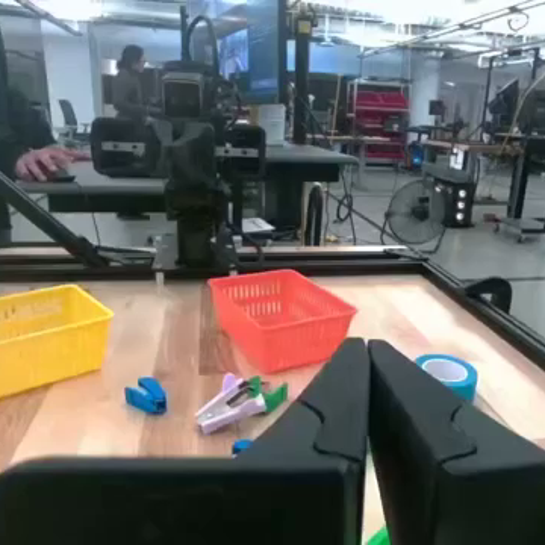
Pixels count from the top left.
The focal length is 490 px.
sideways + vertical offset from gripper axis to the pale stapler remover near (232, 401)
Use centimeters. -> Left: 8 cm, then down: 19 cm.
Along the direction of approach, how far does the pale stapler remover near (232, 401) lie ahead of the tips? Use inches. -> 10 in.
